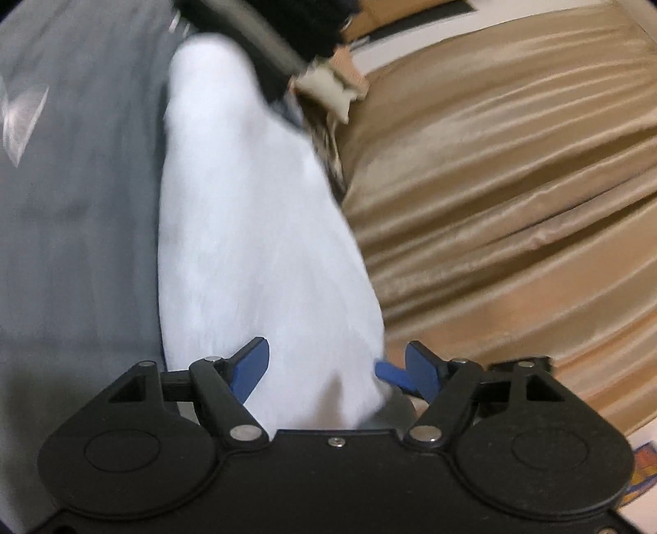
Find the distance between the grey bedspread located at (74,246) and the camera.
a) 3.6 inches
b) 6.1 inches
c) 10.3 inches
a
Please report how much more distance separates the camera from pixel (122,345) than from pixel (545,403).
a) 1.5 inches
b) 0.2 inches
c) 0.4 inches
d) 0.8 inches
a
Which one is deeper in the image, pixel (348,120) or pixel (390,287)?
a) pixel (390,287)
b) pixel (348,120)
b
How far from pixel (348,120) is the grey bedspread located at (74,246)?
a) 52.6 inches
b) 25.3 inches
a
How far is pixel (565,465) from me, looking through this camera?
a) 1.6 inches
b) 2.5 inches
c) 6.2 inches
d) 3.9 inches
a
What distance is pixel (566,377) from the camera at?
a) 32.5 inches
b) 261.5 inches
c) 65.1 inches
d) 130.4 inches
a
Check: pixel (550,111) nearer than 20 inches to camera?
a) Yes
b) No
b
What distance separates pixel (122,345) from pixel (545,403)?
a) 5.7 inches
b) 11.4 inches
a
